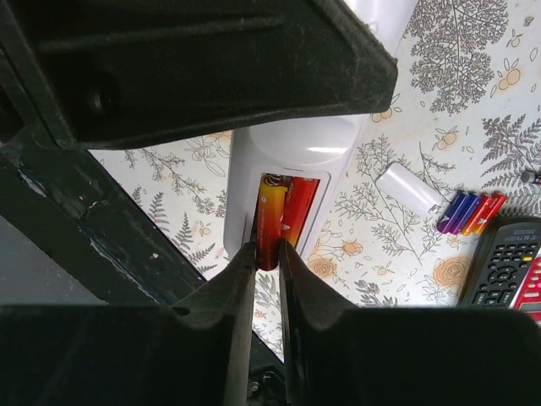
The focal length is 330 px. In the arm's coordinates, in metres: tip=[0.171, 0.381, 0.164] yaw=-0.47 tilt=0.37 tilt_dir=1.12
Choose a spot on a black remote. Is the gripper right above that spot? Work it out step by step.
Black remote: pixel (508, 247)
Where the gripper would land: (267, 249)
Error right in the picture ~ 0.217 m
Error up in the picture ~ -0.089 m
Picture right, in the arm's axes = (cos(yaw), sin(yaw)) = (cos(-0.47), sin(-0.47)) = (0.892, -0.453)
Picture up, in the arm's axes = (-sin(yaw), cos(yaw)) = (0.453, 0.892)
Move = error right * picture right + error up * picture up = 0.217 * (0.892, -0.453) + (-0.089) * (0.453, 0.892) = (0.153, -0.178) m
Target = tip + move = (0.171, 0.381) + (0.153, -0.178) = (0.324, 0.203) m
Length of the move = sqrt(0.153**2 + (-0.178)**2) = 0.235 m
Lined up (within 0.02 m)? 0.235 >= 0.02, so no
